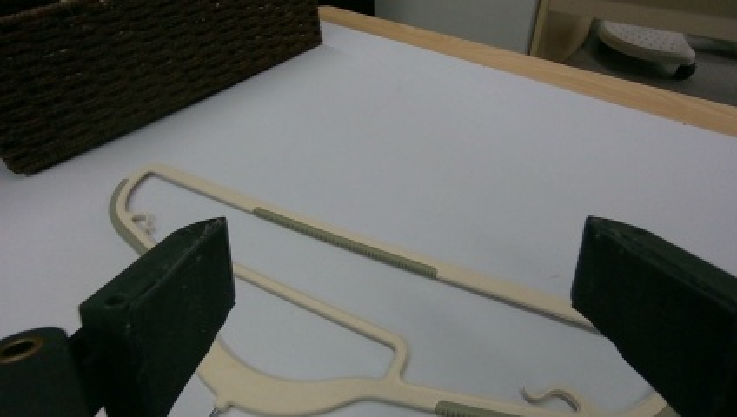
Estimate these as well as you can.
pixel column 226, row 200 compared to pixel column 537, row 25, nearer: Pixel column 226, row 200
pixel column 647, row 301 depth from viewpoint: 7cm
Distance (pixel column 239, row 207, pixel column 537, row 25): 143cm
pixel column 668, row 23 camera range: 113cm
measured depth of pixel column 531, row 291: 23cm
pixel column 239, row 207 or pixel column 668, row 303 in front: Pixel column 668, row 303
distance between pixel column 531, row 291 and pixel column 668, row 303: 17cm
